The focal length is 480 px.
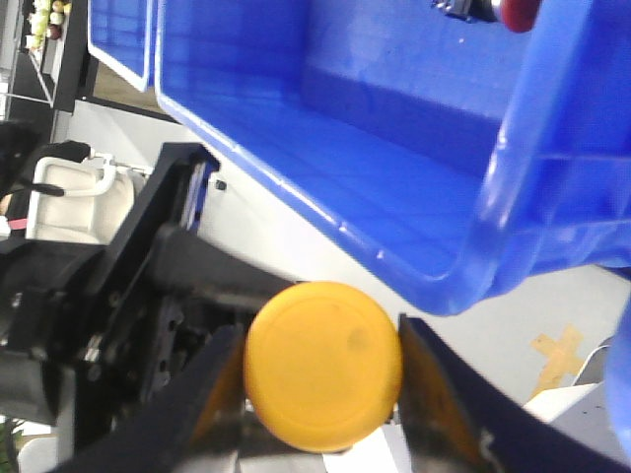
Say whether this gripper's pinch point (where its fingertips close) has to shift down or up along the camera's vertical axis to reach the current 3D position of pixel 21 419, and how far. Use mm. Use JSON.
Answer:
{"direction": "down", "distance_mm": 36}

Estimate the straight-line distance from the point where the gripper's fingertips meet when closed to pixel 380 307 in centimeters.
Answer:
1.8

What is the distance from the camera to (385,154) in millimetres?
397

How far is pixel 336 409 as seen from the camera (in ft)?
0.36

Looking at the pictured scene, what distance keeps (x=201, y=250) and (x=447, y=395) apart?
132mm

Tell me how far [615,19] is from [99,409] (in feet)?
0.69

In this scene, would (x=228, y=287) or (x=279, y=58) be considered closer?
(x=228, y=287)

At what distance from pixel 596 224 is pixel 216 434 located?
0.18 m

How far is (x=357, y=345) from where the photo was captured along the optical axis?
0.371ft

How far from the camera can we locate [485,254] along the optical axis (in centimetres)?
16.2

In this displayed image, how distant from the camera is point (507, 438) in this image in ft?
0.22

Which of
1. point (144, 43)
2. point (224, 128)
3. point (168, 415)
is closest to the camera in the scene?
point (168, 415)

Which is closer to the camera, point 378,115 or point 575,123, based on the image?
point 575,123

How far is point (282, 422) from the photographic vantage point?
10.8 cm

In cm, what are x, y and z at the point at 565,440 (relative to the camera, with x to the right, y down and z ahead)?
(3.4, 2.9, 6.7)

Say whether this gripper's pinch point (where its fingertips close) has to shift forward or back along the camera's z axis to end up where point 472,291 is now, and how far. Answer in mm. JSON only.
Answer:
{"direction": "forward", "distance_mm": 49}

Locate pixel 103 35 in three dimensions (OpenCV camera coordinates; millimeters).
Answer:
(-369, -334, 864)

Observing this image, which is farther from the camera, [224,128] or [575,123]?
[224,128]

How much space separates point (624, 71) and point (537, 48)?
41mm

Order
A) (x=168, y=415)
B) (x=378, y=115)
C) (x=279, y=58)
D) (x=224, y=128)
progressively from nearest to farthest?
(x=168, y=415), (x=224, y=128), (x=378, y=115), (x=279, y=58)

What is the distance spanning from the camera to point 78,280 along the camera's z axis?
16.8cm

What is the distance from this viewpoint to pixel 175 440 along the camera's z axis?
6.9cm

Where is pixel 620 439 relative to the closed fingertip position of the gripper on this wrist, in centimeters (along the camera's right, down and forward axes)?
(7.8, 2.4, 1.2)

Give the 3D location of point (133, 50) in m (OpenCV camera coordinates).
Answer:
(-0.321, -0.313, 0.878)

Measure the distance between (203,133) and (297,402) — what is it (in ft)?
1.04

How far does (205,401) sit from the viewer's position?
81 millimetres
